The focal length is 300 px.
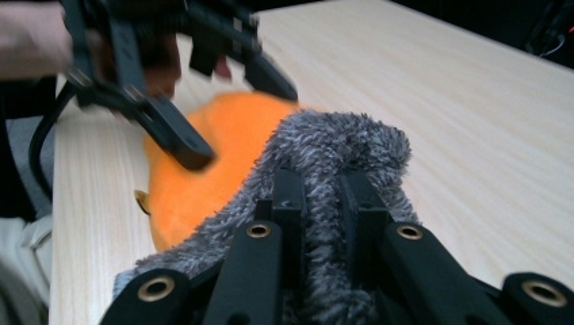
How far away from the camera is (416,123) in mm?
301

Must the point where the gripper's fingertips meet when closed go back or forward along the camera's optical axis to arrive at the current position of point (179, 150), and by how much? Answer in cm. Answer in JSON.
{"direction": "forward", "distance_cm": 2.5}

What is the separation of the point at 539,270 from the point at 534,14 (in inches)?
63.61

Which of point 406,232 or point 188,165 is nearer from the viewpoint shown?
point 406,232

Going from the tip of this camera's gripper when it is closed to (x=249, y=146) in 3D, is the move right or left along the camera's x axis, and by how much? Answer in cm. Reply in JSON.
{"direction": "left", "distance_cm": 2.5}

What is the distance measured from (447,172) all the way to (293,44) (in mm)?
302

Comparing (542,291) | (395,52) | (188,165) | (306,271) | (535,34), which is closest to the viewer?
(542,291)

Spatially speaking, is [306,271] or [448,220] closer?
[306,271]

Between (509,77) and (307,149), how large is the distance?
16.60 inches

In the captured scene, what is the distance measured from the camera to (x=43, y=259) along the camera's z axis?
270 mm

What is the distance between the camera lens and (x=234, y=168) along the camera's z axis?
127 mm

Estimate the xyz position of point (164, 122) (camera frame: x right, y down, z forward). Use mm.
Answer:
(-56, -18, 135)

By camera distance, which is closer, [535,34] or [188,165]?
[188,165]

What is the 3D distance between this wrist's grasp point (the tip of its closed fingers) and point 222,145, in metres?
0.052

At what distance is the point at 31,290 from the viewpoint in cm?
25.3

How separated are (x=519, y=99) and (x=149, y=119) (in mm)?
393

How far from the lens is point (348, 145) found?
8.1 centimetres

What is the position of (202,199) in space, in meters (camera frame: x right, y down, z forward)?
(-0.034, 0.015, 0.118)

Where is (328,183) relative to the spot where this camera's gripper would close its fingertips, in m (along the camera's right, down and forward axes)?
(0.002, -0.001, -0.034)

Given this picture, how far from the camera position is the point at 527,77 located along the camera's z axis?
0.377 m

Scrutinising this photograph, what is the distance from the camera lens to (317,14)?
1.801ft

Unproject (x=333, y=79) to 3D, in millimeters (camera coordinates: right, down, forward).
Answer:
(59, -104, 367)

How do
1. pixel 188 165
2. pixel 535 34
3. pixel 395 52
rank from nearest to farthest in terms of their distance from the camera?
pixel 188 165, pixel 395 52, pixel 535 34

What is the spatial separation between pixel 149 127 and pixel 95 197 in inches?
5.06

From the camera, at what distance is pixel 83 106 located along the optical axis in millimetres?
138

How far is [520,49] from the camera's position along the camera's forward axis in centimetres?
139.0

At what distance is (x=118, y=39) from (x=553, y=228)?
303 millimetres
